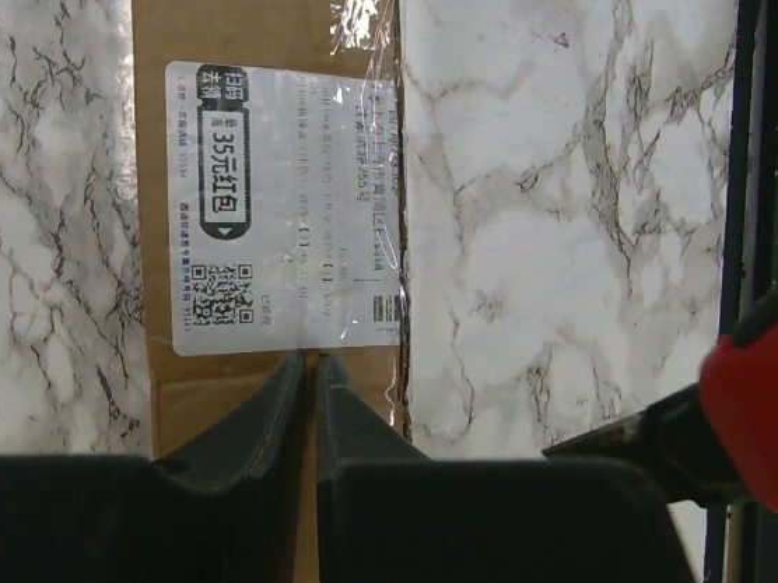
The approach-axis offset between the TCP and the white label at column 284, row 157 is 0.039 m.
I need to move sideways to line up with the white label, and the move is 0.007 m left.
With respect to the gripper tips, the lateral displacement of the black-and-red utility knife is 0.069 m right.
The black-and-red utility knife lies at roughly 0.091 m from the camera.
